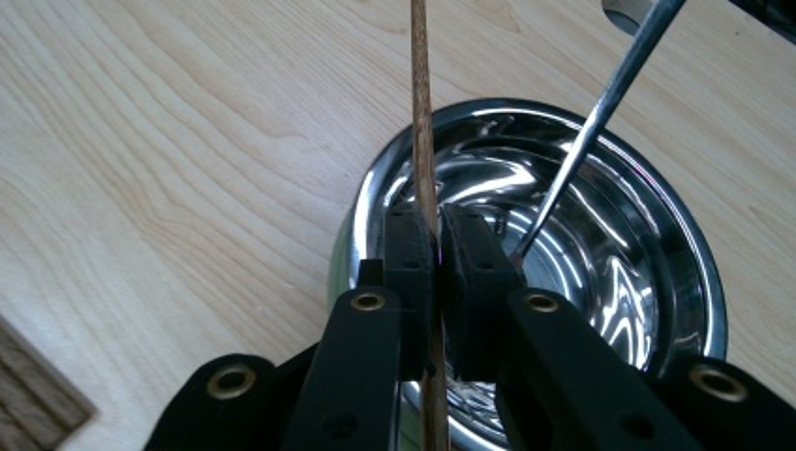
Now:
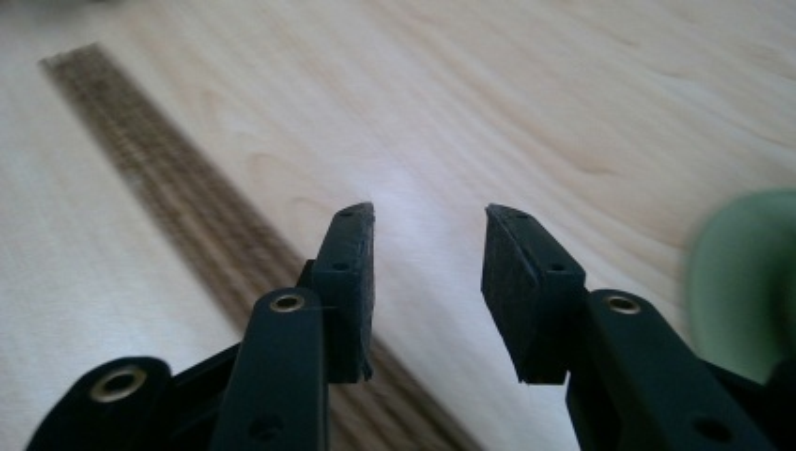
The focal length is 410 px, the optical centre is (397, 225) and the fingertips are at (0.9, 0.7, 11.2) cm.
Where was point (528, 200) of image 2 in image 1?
[201, 168]
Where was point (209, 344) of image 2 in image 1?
out of view
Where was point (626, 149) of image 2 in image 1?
[320, 110]
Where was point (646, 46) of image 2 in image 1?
[376, 2]
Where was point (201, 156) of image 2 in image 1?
out of view
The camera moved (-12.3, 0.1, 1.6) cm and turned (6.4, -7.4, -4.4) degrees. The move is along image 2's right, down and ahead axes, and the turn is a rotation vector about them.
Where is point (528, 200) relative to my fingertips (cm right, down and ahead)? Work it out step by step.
In image 1: (201, 168)
Lens distortion: small
Without the rotation = (201, 168) rotated by (-6.4, 7.4, 4.4) degrees = (267, 204)
Parallax in x = 267 - 528 = -261 px
Pixels from centre = 267 - 397 = -130 px
Depth = (focal length * move right - pixels from centre * move ahead) / parallax = (410 * (-12.3) - (-130) * 1.6) / (-261) = (-5043 - (-208)) / (-261) = -4835 / (-261) = 18.5 cm
Right of the camera = (x - centre x) * depth / focal length = (528 - 397) * 18.5 / 410 = 5.9 cm
Down from the camera = (y - centre y) * depth / focal length = (200 - 225) * 18.5 / 410 = -1.1 cm
Offset = (right, down, depth) - fingertips = (5.9, -1.1, 18.5) - (0.9, 0.7, 11.2) = (5.0, -1.8, 7.3) cm
Between the fingers? no
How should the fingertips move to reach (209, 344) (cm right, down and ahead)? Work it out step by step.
In image 1: out of view, so can't triangulate
Estimated depth: about 14.0 cm
Right of the camera = (x - centre x) * depth / focal length = (209 - 397) * 14.0 / 410 = -6.4 cm
Down from the camera = (y - centre y) * depth / focal length = (344 - 225) * 14.0 / 410 = 4.1 cm
Offset = (right, down, depth) - fingertips = (-6.4, 4.1, 14.0) - (0.9, 0.7, 11.2) = (-7.3, 3.4, 2.8) cm
Between the fingers? no
